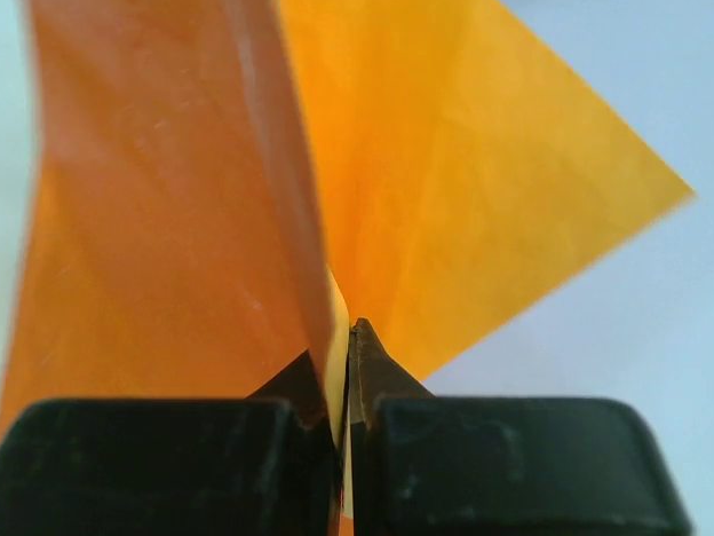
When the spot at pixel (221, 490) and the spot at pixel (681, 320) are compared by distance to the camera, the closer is the spot at pixel (221, 490).
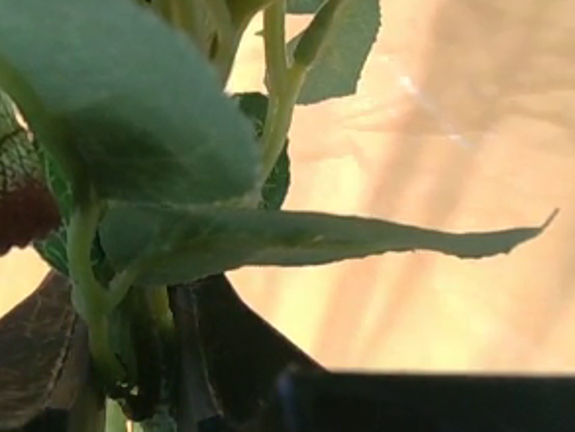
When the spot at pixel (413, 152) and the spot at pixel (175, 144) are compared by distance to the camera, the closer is the spot at pixel (175, 144).
